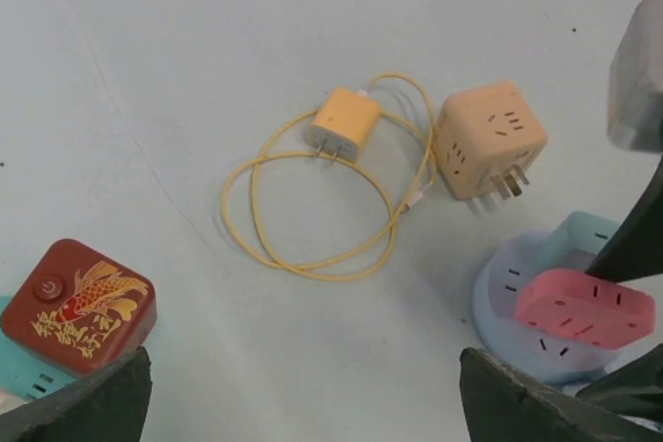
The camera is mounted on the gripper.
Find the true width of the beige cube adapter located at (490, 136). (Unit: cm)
Probably around 7.5 centimeters.
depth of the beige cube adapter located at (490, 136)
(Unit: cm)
Its depth is about 35.5 centimeters.
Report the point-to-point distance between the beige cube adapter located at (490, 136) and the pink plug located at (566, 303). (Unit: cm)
Straight line: 13.2 centimeters.
